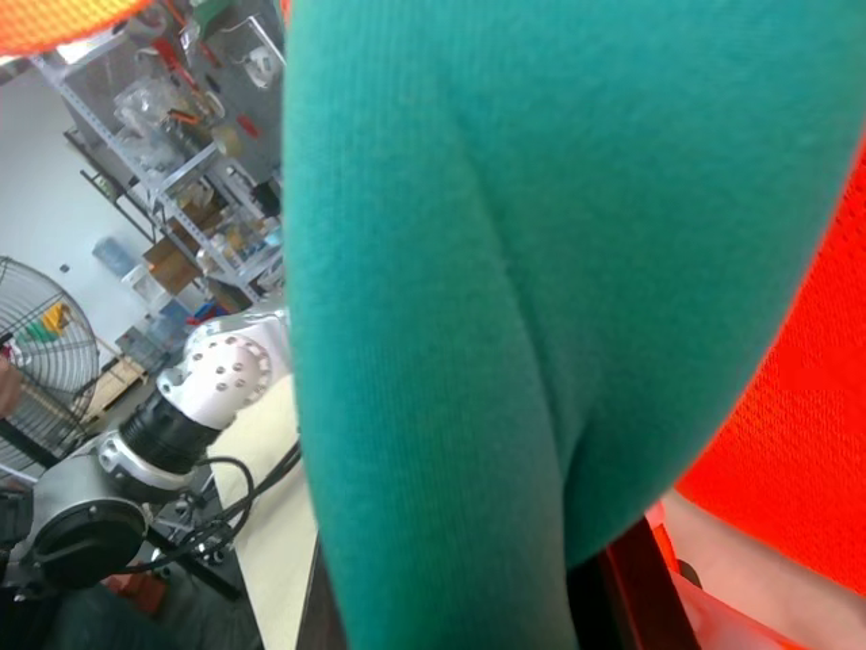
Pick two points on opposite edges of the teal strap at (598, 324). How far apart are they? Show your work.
Physical size ≈ 5.3 cm
Endpoints: (291, 324), (778, 324)
Size in the image = 778 - 291 = 487 px
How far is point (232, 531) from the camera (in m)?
0.458
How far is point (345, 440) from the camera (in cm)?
5.1
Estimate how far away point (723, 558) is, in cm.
21.8
